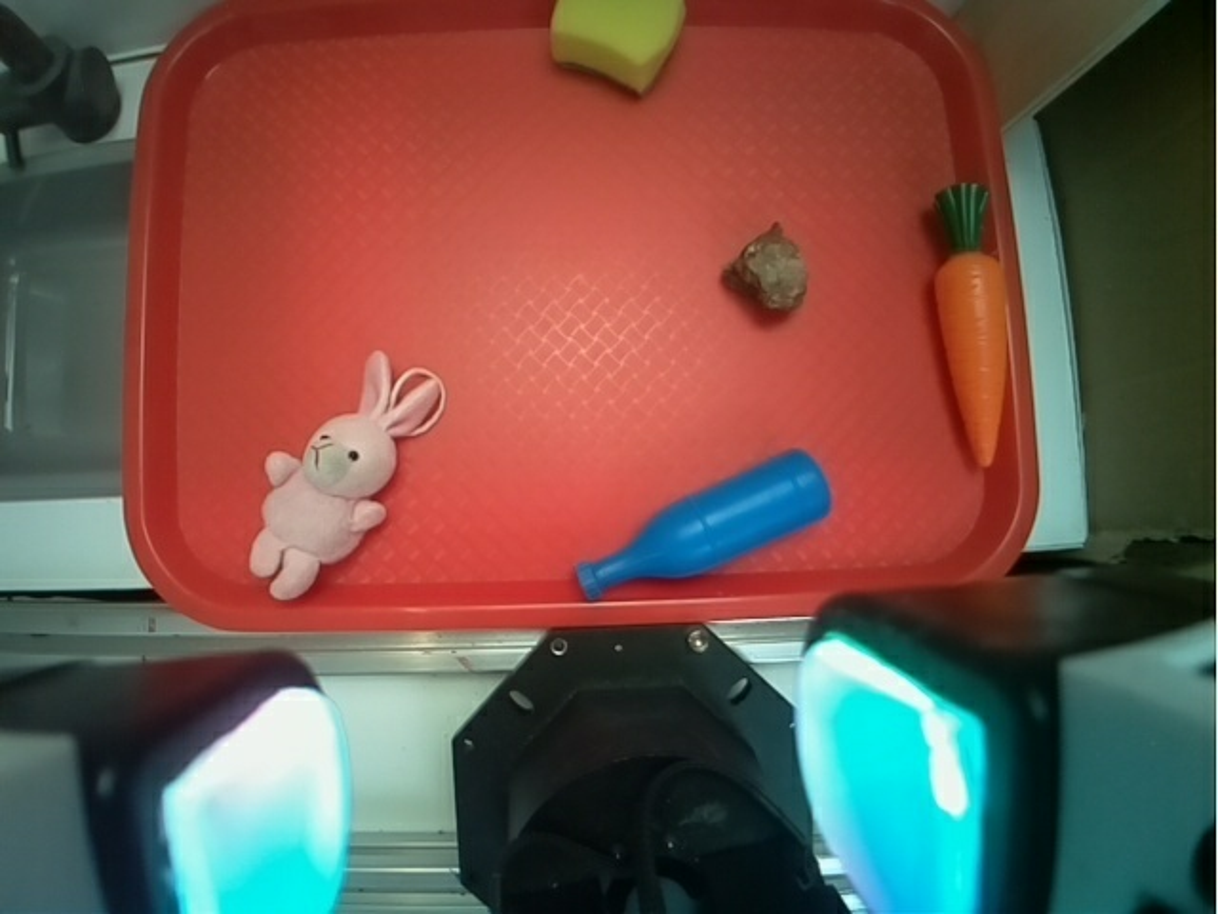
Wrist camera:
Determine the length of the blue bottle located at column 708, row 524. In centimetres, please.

10.8 centimetres

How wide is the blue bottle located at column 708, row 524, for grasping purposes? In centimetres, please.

3.1 centimetres

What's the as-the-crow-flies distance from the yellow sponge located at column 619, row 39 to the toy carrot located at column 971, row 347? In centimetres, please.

21.1 centimetres

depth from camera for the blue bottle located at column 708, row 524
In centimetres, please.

24.9 centimetres

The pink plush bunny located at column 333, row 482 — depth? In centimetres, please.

25.9 centimetres

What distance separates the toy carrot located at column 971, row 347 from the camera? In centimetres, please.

27.3 centimetres

